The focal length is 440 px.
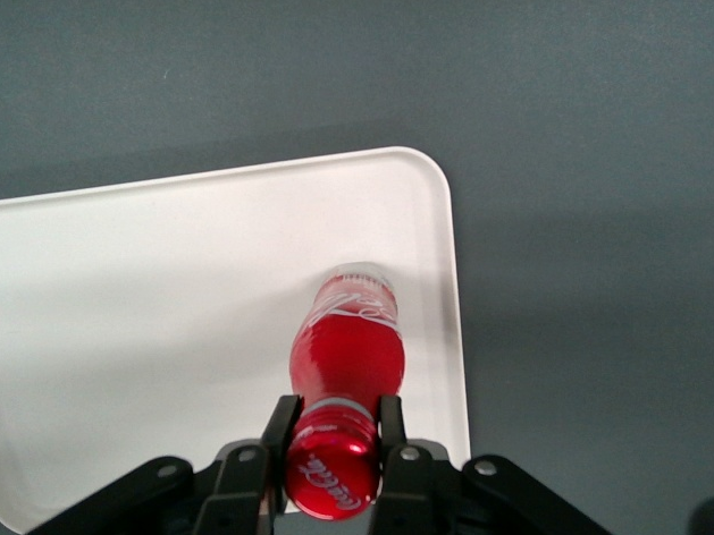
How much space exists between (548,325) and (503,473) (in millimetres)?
245

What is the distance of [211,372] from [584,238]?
0.284m

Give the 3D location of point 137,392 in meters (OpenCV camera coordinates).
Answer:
(-0.165, 0.094, 0.327)

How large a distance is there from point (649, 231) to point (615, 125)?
3.09 inches

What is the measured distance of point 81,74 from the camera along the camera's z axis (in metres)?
0.276

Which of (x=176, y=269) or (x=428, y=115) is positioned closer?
(x=428, y=115)

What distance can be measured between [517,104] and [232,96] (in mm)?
183

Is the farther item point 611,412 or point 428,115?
point 611,412

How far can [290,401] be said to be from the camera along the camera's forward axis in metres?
0.144

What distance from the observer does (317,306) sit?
214mm

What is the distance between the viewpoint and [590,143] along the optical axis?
0.285 metres

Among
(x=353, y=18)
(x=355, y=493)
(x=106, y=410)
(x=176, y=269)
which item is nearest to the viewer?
(x=355, y=493)

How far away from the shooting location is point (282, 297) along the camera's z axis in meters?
0.310

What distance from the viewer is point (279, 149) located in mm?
287

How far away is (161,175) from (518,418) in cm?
31.5

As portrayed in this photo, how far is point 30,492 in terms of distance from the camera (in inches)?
13.73

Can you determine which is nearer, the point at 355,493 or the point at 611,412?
the point at 355,493

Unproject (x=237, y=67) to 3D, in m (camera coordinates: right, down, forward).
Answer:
(-0.075, -0.126, 0.275)

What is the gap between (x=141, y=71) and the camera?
0.275 metres

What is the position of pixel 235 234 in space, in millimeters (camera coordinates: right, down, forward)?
(-83, -23, 298)

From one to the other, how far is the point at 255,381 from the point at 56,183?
0.193 metres

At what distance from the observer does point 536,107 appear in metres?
0.280

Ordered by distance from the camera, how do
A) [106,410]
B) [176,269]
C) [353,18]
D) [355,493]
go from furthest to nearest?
[106,410]
[176,269]
[353,18]
[355,493]
